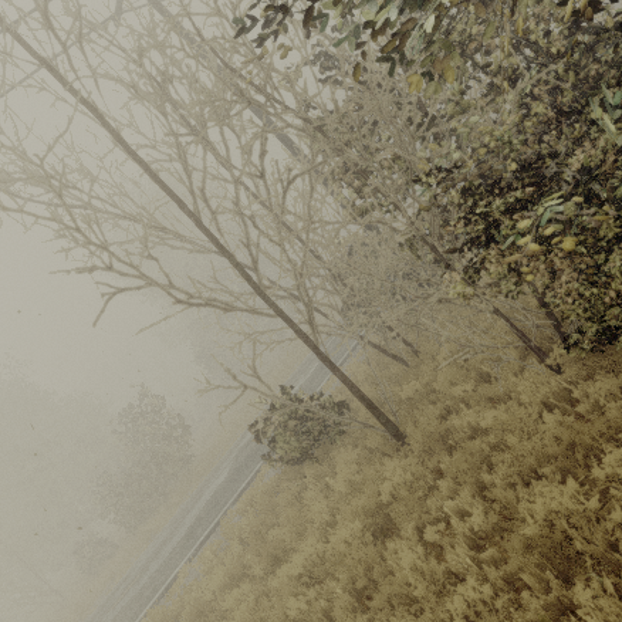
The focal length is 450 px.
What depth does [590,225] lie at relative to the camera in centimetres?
455

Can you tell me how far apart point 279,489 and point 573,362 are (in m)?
7.48

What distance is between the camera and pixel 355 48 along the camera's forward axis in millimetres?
3959

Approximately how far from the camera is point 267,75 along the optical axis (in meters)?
6.10

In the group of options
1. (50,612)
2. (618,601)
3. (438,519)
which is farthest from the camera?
(50,612)

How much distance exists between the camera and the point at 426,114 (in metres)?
6.62

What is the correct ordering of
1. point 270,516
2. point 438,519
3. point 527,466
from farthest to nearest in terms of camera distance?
point 270,516 → point 438,519 → point 527,466

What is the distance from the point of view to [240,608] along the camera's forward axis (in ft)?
22.9

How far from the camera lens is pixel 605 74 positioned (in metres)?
5.69

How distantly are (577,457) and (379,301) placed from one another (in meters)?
3.27

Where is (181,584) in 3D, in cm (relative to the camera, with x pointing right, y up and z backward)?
(-359, -753, -1187)

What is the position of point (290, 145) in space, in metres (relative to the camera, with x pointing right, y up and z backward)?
(-0.59, 4.28, -12.08)

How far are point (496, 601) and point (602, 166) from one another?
175 inches

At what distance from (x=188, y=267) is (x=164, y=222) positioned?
378 cm

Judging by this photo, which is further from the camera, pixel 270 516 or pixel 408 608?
pixel 270 516

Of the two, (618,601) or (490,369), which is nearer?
(618,601)

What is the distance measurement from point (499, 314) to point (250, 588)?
632 cm

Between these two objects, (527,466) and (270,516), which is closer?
(527,466)

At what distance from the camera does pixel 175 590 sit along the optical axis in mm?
11778

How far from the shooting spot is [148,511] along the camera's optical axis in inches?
956

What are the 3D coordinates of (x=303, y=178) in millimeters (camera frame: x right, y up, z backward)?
(-196, 2585, -9091)

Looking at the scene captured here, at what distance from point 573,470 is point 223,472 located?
14.9 metres
